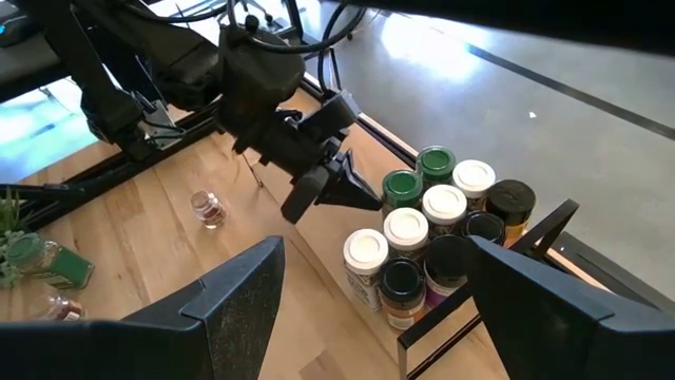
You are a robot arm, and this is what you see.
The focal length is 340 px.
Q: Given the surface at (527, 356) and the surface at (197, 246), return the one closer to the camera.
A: The surface at (527, 356).
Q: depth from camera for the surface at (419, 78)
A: It's 2073mm away.
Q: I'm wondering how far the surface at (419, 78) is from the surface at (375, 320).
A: approx 1918mm
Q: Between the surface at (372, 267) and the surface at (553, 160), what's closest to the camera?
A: I'd say the surface at (372, 267).
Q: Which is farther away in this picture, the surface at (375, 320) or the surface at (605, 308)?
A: the surface at (375, 320)
